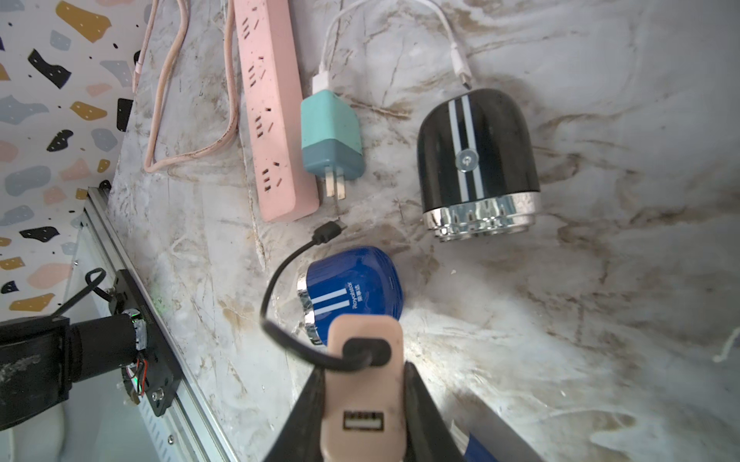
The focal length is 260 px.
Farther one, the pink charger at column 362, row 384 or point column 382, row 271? I'd go with point column 382, row 271.
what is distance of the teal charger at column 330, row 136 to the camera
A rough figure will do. I'd estimate 16 centimeters.
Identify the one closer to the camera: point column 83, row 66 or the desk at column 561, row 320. The desk at column 561, row 320 is closer.
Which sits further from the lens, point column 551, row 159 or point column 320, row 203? Point column 320, row 203.
